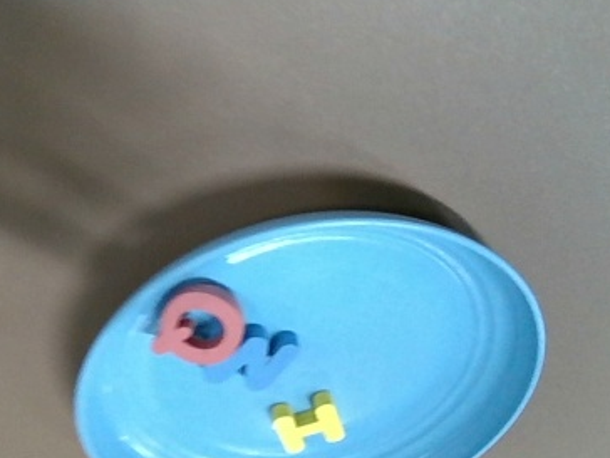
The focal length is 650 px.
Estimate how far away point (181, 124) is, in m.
0.210
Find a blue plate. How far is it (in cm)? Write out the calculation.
Position in the image: (414, 322)
Opposite edges: (82, 368), (540, 368)
Size in pixels = 540 - 82 = 458 px
Actual size: about 18.8 cm
Distance from the camera = focal length * actual size / size in pixels = 650 * 18.8 / 458 = 26.7 cm
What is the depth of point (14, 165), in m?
0.211
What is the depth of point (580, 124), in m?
0.229
